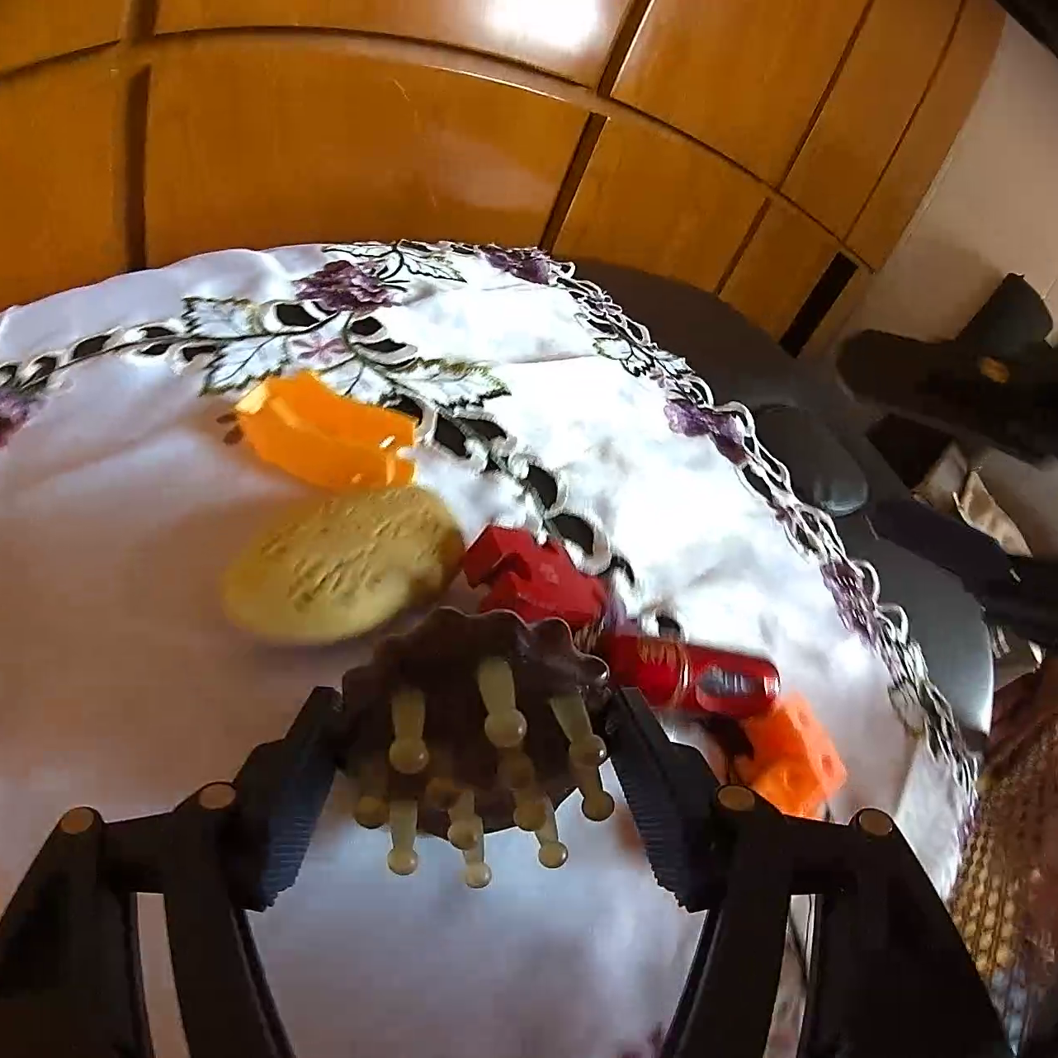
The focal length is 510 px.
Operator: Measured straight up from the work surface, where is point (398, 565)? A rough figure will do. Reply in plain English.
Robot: Its height is 2cm.
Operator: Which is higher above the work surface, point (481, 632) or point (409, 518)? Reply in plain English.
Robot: It's point (481, 632).
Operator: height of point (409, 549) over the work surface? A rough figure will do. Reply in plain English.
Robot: Its height is 2cm.
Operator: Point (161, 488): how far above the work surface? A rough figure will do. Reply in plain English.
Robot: It's 0cm up.
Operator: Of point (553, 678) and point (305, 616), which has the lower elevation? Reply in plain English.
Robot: Point (305, 616) is lower.
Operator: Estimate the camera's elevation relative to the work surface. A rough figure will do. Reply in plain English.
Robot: It's 13cm up.
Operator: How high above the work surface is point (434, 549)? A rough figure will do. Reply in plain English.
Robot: Its height is 2cm.
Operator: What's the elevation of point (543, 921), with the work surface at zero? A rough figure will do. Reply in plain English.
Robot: Its height is 0cm.
